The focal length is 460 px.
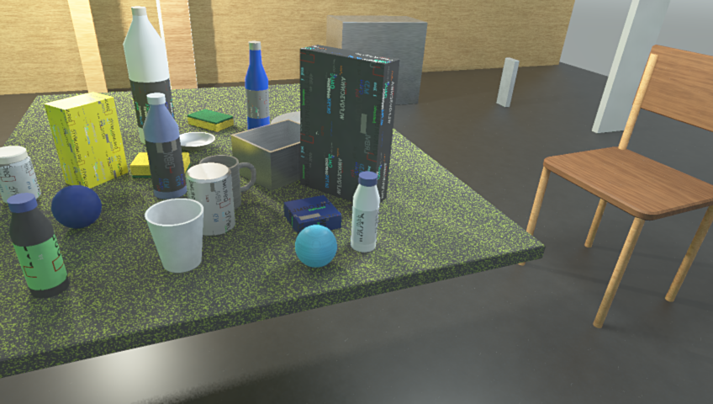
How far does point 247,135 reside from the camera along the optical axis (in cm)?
102.7

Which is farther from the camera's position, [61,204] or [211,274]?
[61,204]

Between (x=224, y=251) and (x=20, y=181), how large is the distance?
0.416 m

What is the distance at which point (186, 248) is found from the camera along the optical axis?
2.272ft

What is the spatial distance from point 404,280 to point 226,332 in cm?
92.6

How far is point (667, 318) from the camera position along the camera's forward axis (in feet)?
5.408

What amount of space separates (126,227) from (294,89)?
38.10 inches

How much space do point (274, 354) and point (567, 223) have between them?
1.531 metres

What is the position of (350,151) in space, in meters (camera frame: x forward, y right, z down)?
(0.895, -0.012, -0.098)

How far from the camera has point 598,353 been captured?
148.4cm

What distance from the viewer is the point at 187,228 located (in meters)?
0.674

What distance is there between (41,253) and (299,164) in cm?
50.8

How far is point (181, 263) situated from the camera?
704 millimetres

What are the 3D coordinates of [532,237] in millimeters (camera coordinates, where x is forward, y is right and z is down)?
(859, 326, 66)

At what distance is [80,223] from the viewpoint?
777 mm

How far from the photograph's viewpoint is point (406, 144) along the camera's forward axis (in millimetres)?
1242

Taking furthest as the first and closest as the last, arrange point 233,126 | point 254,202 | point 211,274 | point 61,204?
1. point 233,126
2. point 254,202
3. point 61,204
4. point 211,274

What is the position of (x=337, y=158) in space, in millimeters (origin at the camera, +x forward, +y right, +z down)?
(918, -37, -86)

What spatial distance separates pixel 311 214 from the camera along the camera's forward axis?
2.730 feet

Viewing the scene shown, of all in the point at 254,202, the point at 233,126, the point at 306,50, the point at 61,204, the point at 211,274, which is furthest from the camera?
the point at 233,126

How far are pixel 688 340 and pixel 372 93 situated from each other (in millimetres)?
1466

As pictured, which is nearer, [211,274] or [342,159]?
[211,274]
